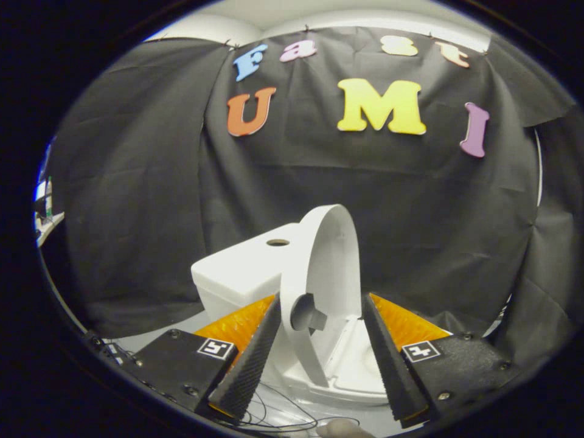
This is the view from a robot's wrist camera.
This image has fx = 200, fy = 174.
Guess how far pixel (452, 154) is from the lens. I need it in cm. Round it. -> 61cm
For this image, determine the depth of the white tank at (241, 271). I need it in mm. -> 260mm
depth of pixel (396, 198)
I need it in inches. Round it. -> 32in
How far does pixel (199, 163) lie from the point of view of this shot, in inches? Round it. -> 43in
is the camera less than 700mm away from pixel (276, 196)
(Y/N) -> N
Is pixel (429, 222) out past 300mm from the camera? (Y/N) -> Y
